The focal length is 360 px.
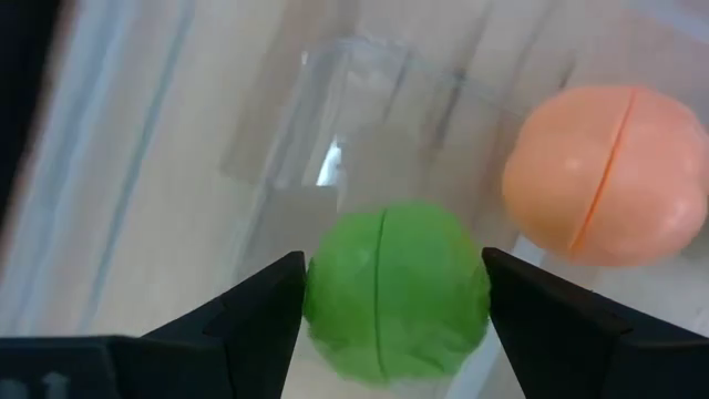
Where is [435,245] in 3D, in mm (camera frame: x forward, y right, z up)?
(83, 18, -10)

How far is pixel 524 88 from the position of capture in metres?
0.128

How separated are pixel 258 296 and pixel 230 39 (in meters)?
0.098

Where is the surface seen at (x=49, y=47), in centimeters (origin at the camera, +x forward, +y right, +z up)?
(13.1, -11.3, 5.7)

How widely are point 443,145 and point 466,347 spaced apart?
2.96 inches

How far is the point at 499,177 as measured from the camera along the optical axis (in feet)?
0.434

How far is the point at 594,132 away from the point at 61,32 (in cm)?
17.7

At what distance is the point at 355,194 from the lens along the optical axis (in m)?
0.135

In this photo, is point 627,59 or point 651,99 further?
point 627,59

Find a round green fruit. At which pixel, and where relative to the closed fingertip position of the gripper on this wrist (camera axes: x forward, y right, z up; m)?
[396,290], offset (-0.032, -0.002, 0.000)

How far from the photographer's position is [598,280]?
0.449 ft

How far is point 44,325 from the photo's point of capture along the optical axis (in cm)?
14.6

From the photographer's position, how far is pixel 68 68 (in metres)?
0.131

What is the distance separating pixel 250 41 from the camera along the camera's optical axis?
12.8cm

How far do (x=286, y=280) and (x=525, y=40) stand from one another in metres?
0.115

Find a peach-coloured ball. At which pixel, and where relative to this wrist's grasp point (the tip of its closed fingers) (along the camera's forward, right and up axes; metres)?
[600, 175], offset (-0.026, 0.047, 0.026)

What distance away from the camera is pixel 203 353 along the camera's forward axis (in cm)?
5.3

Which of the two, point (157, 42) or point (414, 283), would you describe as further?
point (157, 42)
